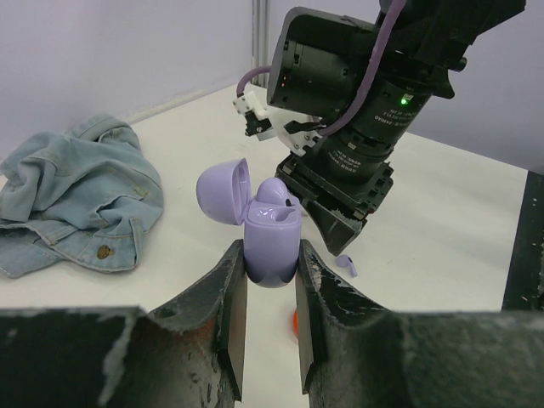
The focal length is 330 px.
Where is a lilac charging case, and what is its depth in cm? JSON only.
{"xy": [270, 217], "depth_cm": 11.6}
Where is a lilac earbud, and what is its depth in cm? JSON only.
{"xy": [344, 261], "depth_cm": 41.5}
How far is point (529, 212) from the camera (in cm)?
52.6
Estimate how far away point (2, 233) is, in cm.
39.0
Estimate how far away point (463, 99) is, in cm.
68.7
